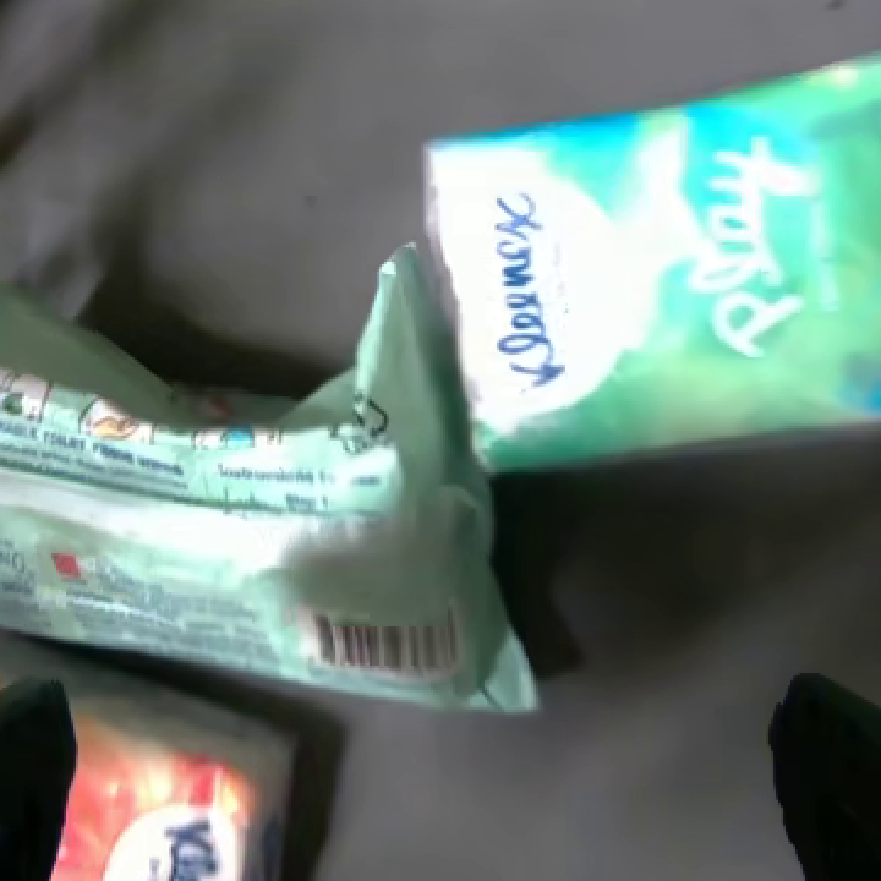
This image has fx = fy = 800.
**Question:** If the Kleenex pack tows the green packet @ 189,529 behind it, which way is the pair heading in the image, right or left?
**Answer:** Right

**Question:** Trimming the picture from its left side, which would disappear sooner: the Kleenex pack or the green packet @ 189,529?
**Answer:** The green packet

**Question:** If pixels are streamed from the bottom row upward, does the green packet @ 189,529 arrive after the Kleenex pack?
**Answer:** No

